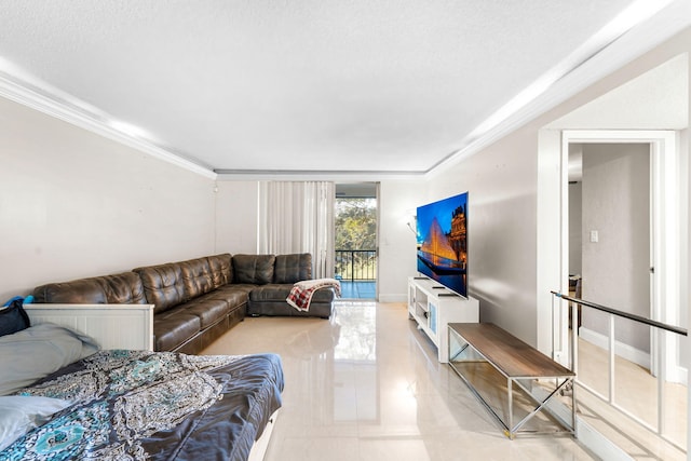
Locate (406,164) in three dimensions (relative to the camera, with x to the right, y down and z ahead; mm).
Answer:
(1034, -1116, 4785)

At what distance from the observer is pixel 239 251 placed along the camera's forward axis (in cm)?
550

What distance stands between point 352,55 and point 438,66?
0.60m

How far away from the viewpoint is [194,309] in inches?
126

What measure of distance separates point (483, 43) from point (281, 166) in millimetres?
3850

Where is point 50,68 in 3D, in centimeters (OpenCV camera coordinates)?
(-202, -111, 193)

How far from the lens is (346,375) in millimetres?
2629

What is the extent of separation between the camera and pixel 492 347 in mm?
2291

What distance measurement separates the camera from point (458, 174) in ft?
13.3

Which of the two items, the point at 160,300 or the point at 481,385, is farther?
the point at 160,300

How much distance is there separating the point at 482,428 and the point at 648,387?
1.61 m

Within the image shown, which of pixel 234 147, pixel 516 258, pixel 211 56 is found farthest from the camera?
pixel 234 147

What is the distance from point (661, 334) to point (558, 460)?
3.03 ft

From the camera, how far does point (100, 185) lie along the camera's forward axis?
2.89m

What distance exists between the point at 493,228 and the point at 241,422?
296 cm

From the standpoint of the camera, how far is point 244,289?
445cm

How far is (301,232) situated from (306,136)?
2.49 m

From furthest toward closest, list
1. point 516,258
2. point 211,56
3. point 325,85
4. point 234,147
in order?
point 234,147
point 516,258
point 325,85
point 211,56

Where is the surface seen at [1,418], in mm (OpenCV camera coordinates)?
(-1278, 698, 1050)

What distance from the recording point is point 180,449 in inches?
42.2

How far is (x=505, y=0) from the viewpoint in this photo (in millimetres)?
1346

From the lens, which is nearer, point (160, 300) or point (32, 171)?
point (32, 171)

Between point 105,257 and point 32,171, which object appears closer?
point 32,171
